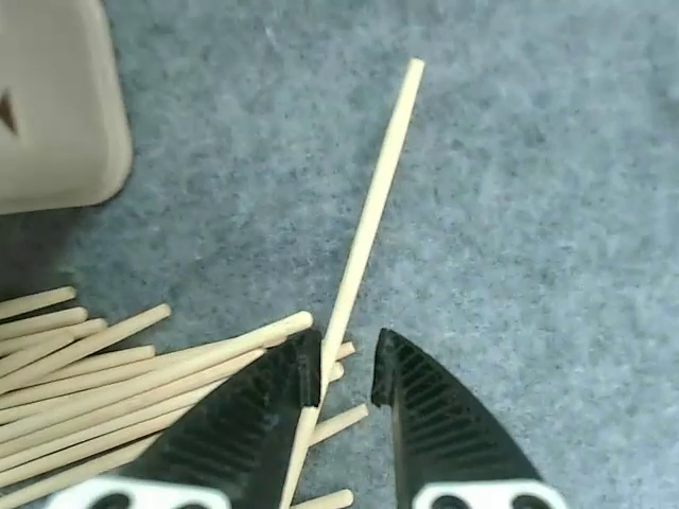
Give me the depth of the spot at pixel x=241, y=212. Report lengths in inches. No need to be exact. Around 6 in
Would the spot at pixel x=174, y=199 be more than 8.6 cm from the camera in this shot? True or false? True
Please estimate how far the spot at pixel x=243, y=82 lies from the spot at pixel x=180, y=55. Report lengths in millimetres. Around 21 mm
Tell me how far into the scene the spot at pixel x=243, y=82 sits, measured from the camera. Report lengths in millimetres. Around 148 mm
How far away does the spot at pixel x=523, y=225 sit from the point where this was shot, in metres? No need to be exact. Around 0.15 m
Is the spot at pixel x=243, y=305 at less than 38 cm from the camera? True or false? True
